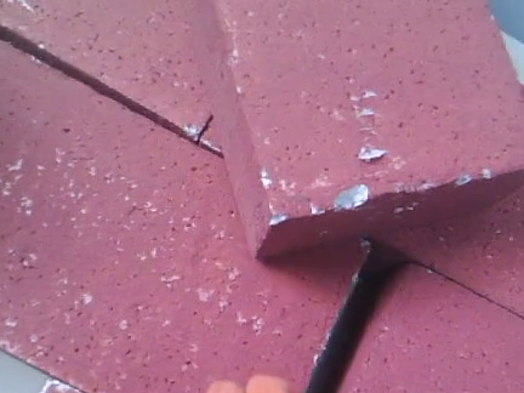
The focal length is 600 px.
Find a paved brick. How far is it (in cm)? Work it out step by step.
Pixel: (41, 217)
Edge pixels: (15, 354), (142, 118)
Apparent size = √((142 - 15)² + (354 - 118)²) = 268 px
Real size ≈ 11.6 cm
Distance from the camera = focal length × real size / apparent size = 600 × 11.6 / 268 = 26.0 cm
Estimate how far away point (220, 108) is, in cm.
26.1
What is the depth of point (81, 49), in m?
0.277
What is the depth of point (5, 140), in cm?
26.0
